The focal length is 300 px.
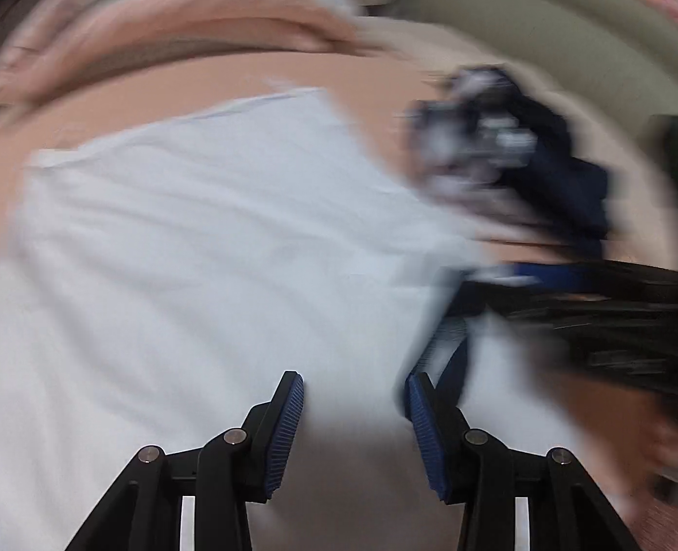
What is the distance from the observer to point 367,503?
10.4 cm

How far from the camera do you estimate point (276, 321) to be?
0.15 metres

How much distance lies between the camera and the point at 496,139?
0.18 meters

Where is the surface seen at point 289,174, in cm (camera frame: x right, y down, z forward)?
(-3.8, -7.9, 22.2)

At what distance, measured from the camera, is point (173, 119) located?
0.875ft

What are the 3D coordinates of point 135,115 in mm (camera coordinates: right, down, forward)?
(-260, -210, 277)

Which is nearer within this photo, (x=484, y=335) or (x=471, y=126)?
(x=484, y=335)

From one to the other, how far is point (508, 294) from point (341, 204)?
126mm

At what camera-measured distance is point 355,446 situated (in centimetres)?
11.9

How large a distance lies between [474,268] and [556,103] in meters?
0.63

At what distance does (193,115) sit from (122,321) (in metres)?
0.25

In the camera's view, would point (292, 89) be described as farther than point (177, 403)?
Yes

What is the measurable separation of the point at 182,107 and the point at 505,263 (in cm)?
38.3

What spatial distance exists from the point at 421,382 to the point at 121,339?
15.4cm

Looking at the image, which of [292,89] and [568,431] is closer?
[568,431]

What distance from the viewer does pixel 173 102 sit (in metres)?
0.30

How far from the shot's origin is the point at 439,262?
191mm

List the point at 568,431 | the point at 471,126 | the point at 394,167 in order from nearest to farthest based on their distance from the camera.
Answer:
the point at 568,431 < the point at 471,126 < the point at 394,167

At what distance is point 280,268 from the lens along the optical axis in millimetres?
170

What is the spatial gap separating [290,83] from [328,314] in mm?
351

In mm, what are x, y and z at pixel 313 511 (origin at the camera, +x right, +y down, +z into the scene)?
(-13, 101, 99)

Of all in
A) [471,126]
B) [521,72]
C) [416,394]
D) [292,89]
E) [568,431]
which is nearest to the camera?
[416,394]

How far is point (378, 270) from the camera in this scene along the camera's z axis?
179 mm
